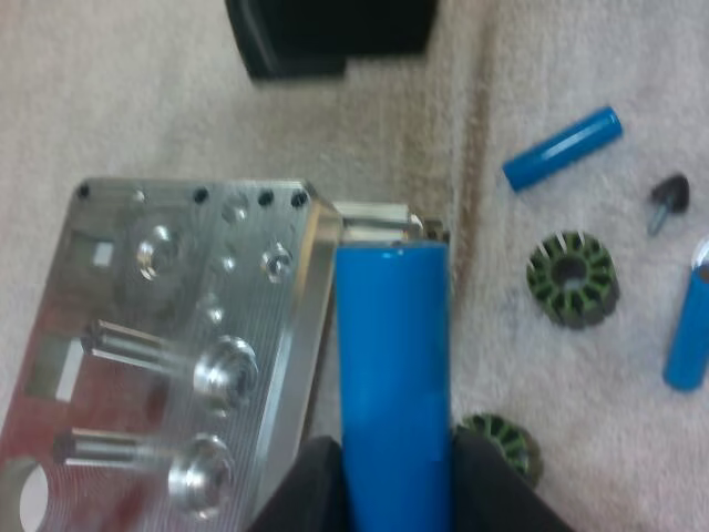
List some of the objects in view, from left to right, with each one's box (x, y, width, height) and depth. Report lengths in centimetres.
- silver metal plate: [0, 180, 342, 352]; 37.8 cm
- green black gear: [458, 413, 85, 75]; 31.3 cm
- green black gear: [527, 232, 92, 96]; 33.0 cm
- black screw: [647, 174, 43, 62]; 34.4 cm

